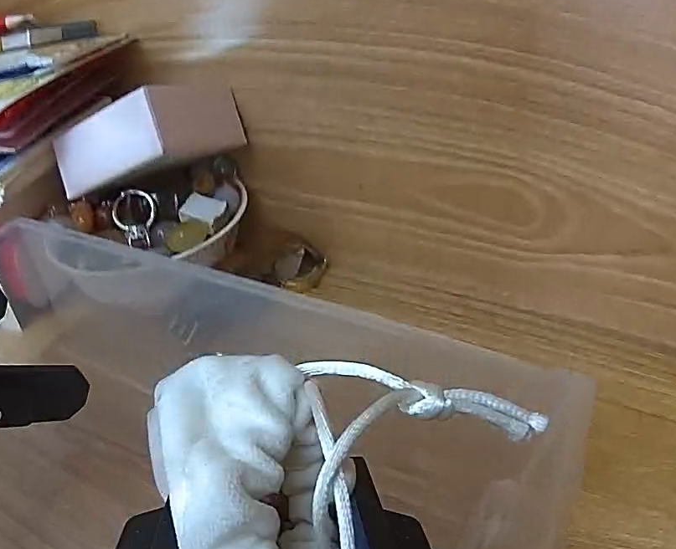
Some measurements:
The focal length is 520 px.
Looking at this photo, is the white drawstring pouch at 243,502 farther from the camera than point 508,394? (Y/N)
N.
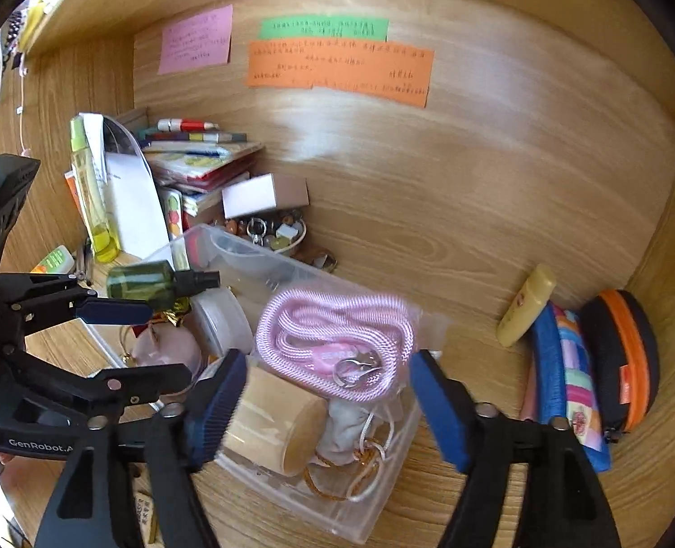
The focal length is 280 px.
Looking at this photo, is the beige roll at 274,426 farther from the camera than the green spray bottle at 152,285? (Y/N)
N.
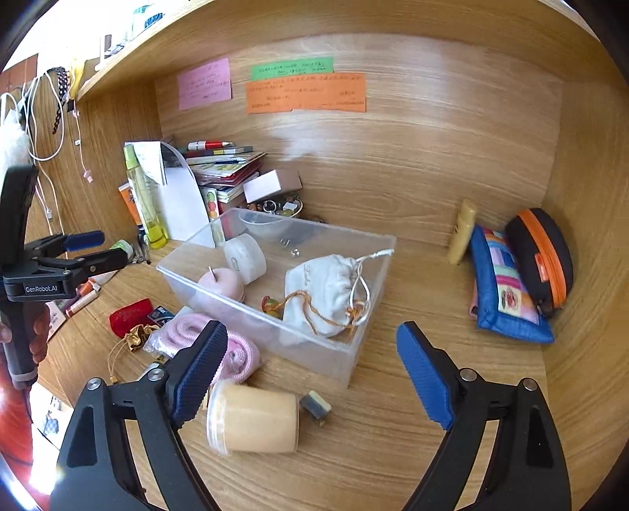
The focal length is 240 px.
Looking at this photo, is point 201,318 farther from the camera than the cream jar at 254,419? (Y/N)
Y.
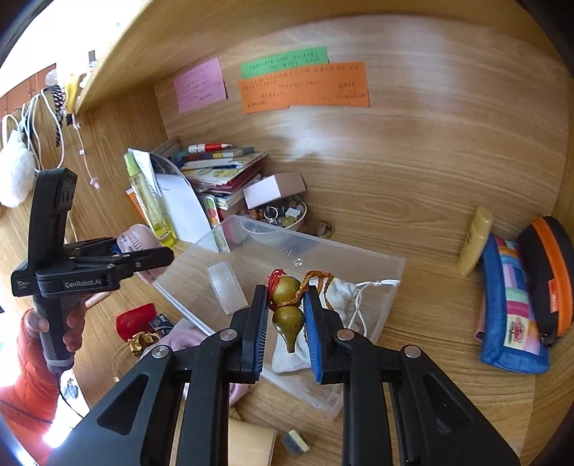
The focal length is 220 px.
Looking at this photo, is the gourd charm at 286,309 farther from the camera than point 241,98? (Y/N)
N.
